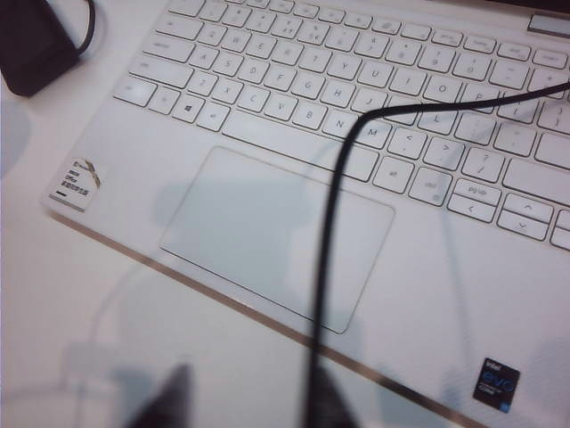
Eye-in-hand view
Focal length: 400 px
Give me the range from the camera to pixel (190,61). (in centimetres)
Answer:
about 26.7 cm
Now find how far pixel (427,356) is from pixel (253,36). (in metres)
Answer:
about 0.213 m
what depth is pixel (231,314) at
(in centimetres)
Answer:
about 21.1 cm
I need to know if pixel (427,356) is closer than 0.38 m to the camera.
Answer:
yes
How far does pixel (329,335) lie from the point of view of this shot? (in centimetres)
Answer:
about 19.2 cm
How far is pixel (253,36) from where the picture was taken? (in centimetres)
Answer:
about 26.2 cm
